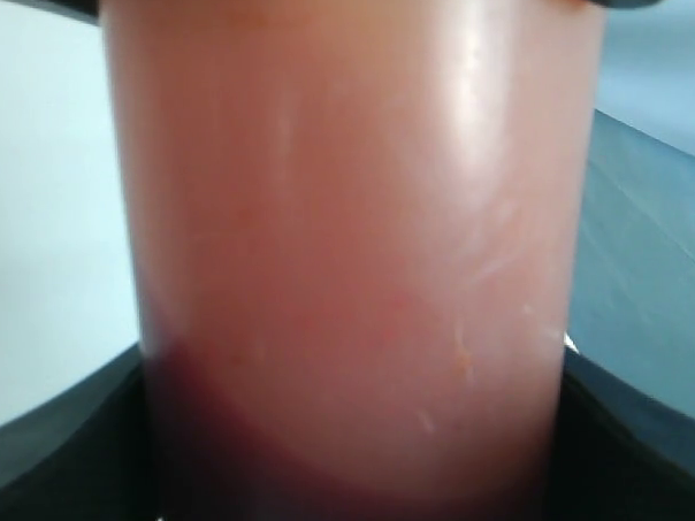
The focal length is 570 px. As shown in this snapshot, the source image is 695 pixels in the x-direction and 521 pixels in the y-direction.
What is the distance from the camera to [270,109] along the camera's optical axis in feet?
0.24

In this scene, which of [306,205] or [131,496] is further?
[131,496]

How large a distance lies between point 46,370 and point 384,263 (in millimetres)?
251

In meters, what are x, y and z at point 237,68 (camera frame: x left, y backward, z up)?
(0.014, -0.072, 0.025)

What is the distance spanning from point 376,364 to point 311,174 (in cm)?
2.9

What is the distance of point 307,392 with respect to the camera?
3.31 inches

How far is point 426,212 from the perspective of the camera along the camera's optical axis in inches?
3.06

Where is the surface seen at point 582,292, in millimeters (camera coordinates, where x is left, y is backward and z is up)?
(-393, -966, -53)

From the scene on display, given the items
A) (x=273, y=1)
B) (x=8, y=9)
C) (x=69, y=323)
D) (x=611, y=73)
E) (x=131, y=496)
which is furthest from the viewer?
(x=611, y=73)

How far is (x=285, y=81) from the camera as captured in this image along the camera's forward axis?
7.1 cm

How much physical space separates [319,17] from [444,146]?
0.02 m

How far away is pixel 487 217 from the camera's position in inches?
3.18

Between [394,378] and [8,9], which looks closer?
[394,378]

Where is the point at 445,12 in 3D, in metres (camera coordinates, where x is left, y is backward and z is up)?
(-0.012, -0.070, 0.031)

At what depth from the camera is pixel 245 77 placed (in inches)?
2.85

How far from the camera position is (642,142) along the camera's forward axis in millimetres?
814

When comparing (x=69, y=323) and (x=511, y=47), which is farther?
(x=69, y=323)

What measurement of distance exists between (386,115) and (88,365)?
259mm

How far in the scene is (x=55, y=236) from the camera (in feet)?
1.02

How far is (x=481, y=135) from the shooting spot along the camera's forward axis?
0.08 meters

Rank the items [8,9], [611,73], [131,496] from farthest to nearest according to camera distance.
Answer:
1. [611,73]
2. [8,9]
3. [131,496]

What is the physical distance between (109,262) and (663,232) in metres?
0.78
